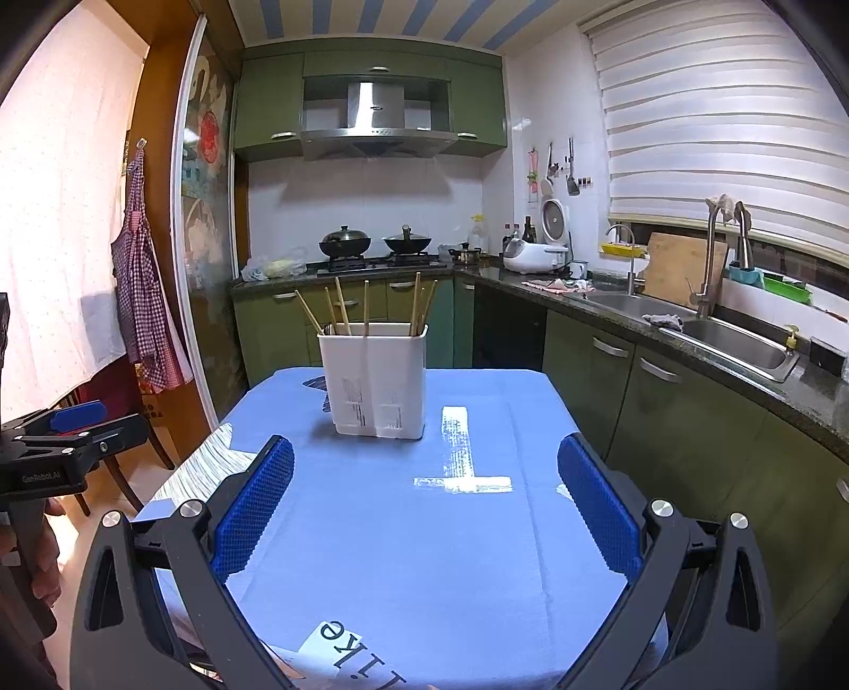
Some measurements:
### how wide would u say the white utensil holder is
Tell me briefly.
Something like 13.6 centimetres.

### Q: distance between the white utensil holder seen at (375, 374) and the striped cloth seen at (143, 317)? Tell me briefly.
My estimate is 112.6 centimetres.

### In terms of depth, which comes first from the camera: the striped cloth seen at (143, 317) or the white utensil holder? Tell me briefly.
The white utensil holder, it seems.

